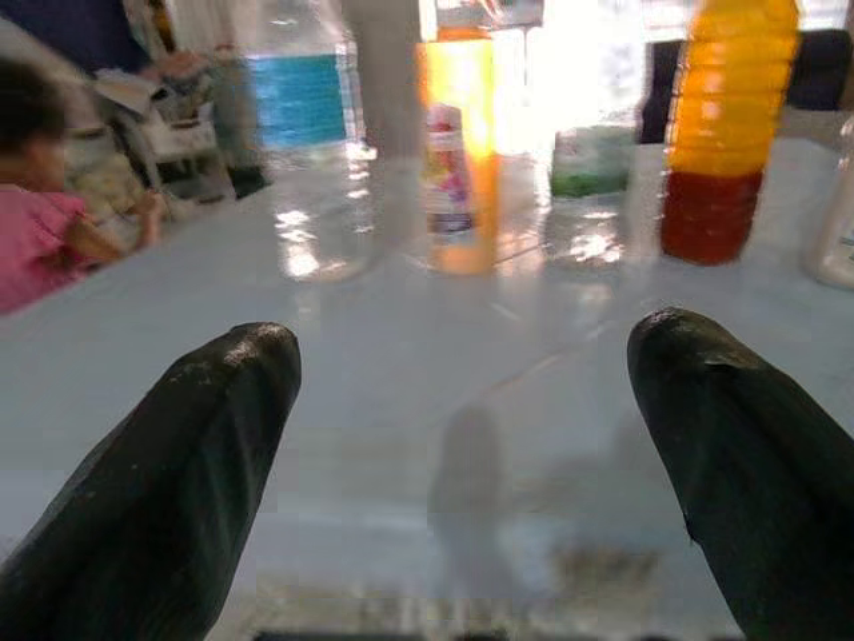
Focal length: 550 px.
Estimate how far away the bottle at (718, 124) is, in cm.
32.8
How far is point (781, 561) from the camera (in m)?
0.064
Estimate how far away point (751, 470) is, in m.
0.066
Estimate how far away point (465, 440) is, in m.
0.212
